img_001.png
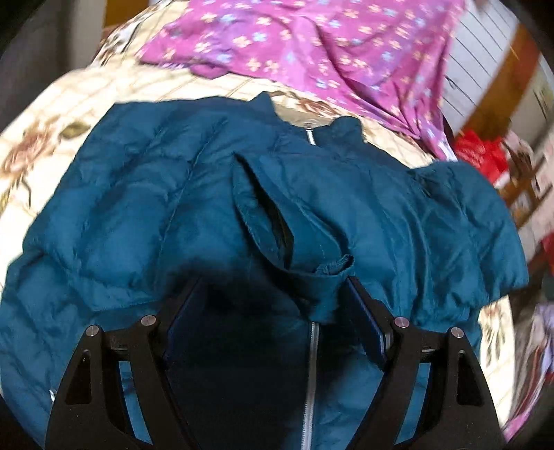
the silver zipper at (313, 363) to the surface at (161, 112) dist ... 27.6 centimeters.
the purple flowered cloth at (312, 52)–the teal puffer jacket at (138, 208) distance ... 73.9 centimeters.
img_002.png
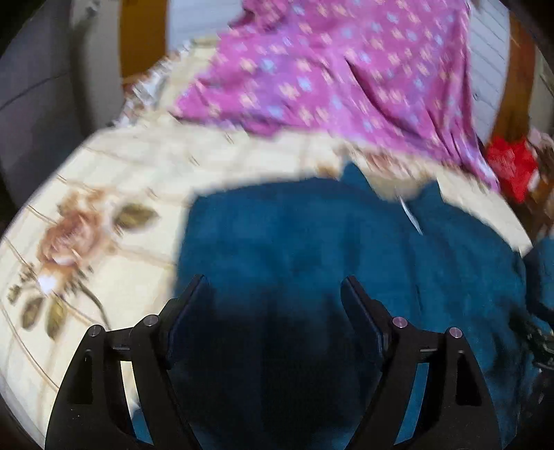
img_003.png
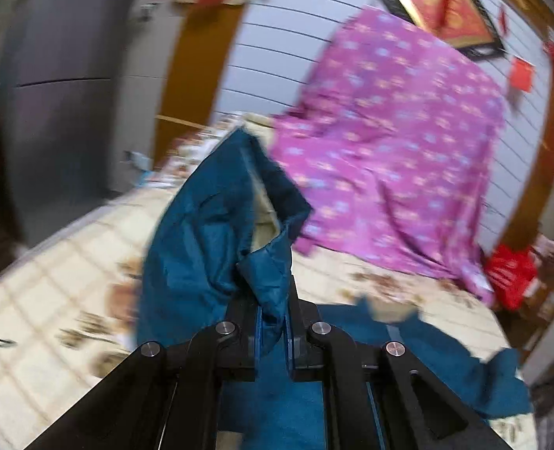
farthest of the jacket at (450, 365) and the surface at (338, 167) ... The surface at (338, 167).
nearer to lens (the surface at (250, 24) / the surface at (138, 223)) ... The surface at (138, 223).
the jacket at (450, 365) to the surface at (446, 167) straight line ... 79.3 centimeters.
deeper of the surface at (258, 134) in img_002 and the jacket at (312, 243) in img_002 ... The surface at (258, 134) in img_002.
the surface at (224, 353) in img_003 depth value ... 6.7 centimeters.
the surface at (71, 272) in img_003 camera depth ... 31.4 centimeters.
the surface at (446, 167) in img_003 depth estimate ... 82.8 centimeters.
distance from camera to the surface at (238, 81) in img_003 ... 98.4 centimeters.
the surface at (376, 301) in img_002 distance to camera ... 8.4 centimeters.
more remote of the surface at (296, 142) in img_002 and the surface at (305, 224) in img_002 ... The surface at (296, 142) in img_002.
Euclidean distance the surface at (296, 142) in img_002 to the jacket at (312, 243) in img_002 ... 30.7 centimeters.
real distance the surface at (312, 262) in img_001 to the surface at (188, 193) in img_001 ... 10.0 centimeters.
